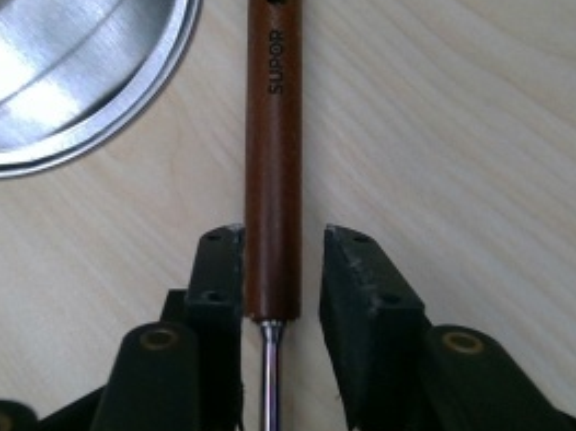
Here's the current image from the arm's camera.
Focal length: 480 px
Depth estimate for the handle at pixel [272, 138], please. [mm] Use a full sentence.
Along the camera's viewing axis, the handle at pixel [272, 138] is 138mm out.
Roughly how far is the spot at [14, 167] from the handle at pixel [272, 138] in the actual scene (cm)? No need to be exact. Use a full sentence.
The vector from the spot at [14, 167] to the handle at pixel [272, 138] has a length of 9cm.
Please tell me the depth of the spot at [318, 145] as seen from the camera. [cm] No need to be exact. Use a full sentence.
The distance between the lens and the spot at [318, 145] is 16cm.
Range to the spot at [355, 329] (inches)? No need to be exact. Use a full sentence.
The distance from the camera to the spot at [355, 329] is 3in.
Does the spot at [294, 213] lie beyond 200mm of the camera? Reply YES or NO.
NO
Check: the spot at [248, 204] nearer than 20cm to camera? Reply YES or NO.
YES
